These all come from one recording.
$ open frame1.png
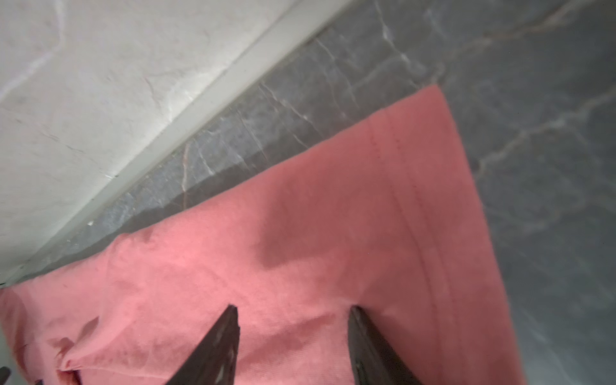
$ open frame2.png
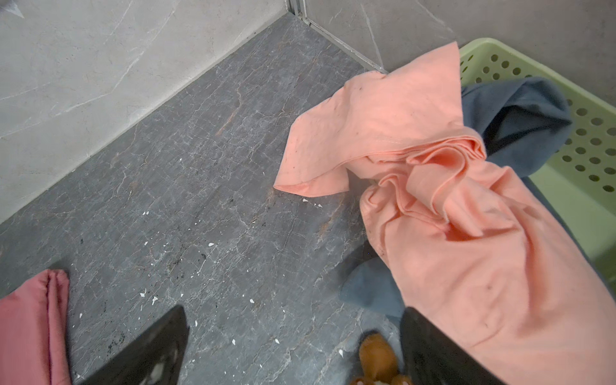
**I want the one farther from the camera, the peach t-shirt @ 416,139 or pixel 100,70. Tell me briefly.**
Looks like pixel 100,70.

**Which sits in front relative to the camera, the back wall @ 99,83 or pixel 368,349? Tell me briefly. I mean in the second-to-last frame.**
Pretty sure it's pixel 368,349.

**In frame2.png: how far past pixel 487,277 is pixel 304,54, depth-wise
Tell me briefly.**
It's 29.2 centimetres deeper.

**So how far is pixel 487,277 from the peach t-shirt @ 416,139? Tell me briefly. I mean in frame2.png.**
approx 12.3 centimetres

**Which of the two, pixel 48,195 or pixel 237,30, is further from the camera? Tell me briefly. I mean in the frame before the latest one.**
Pixel 48,195 is further away.

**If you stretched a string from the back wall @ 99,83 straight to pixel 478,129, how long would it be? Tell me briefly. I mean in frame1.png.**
Roughly 18.4 centimetres.

